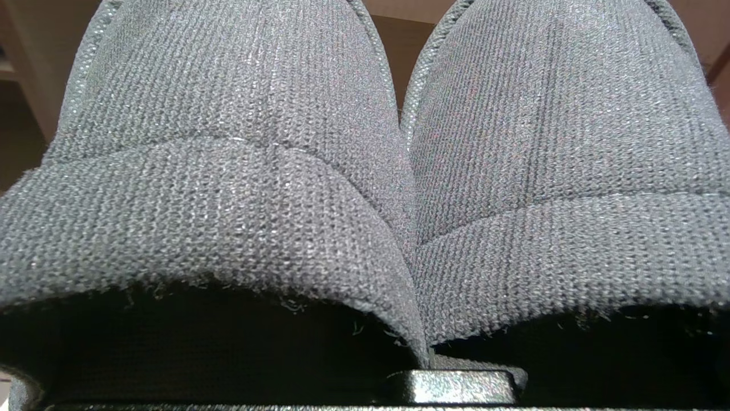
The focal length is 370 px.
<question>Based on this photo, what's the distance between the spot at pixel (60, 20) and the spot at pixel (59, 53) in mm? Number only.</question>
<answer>57</answer>
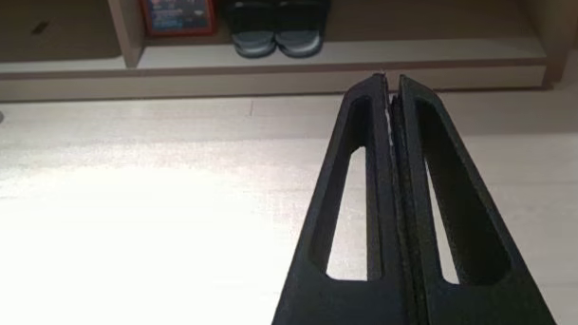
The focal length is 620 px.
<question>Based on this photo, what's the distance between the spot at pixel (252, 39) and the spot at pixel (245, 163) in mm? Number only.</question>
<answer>252</answer>
